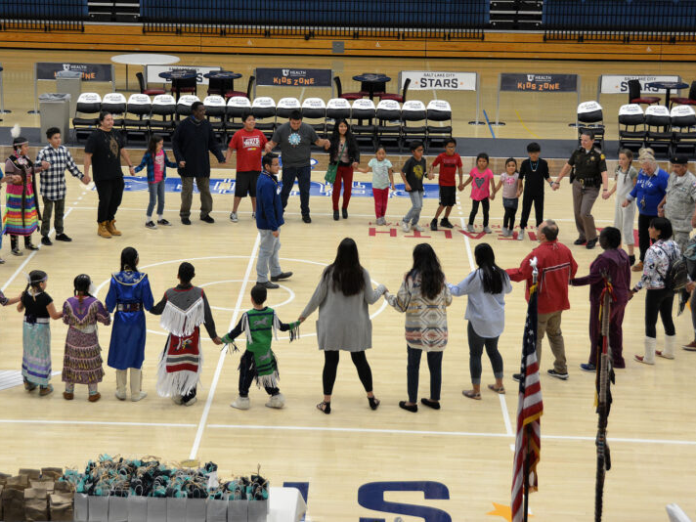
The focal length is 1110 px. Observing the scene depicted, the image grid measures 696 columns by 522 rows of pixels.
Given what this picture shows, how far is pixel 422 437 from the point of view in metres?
9.50

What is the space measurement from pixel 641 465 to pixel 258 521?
352 centimetres

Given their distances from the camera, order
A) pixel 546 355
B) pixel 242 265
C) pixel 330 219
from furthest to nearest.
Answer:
pixel 330 219 → pixel 242 265 → pixel 546 355

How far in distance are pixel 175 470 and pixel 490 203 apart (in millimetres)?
11478

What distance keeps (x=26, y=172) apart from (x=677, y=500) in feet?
29.6

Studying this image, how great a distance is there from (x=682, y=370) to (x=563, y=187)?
8359 mm

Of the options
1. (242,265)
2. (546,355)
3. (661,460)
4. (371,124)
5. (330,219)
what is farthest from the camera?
(371,124)

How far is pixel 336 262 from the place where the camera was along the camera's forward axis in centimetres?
960

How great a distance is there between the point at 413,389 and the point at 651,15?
79.2ft

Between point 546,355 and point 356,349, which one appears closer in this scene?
point 356,349

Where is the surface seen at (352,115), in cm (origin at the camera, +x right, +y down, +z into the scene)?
(8, -282, 2146)

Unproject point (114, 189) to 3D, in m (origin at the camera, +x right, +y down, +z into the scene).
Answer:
(-3.23, -1.00, 15.23)

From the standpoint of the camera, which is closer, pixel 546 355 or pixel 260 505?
pixel 260 505

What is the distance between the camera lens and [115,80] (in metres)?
27.9

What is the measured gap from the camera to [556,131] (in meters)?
23.5

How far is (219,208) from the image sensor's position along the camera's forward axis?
17217 mm

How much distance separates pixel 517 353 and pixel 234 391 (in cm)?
307

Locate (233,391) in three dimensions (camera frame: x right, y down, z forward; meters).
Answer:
(-1.08, 1.23, 10.40)

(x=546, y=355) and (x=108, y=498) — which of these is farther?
(x=546, y=355)

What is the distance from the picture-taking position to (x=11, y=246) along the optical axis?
14508mm

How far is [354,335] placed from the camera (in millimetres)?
9607

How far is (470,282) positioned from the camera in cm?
987

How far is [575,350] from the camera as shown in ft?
38.2
